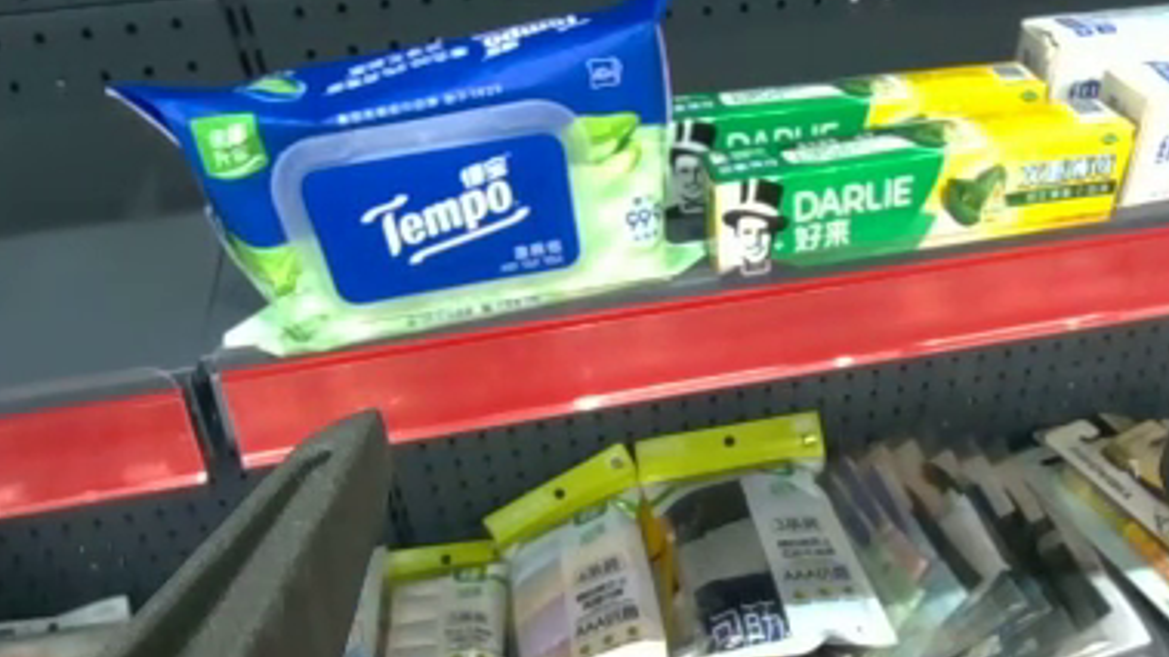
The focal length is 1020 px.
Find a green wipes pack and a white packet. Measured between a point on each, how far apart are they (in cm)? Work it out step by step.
Green wipes pack: at (433, 174), depth: about 35.6 cm
White packet: at (562, 528), depth: about 80.2 cm
Gap across the image: about 14.7 cm
Depth gap = 80.2 - 35.6 = 44.6 cm
Distance = sqrt(gap across the image^2 + depth gap^2) = sqrt(14.7^2 + 44.6^2) = 47.0 cm
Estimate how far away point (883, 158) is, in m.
0.408
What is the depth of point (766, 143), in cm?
42.1
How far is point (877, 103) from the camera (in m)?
0.449
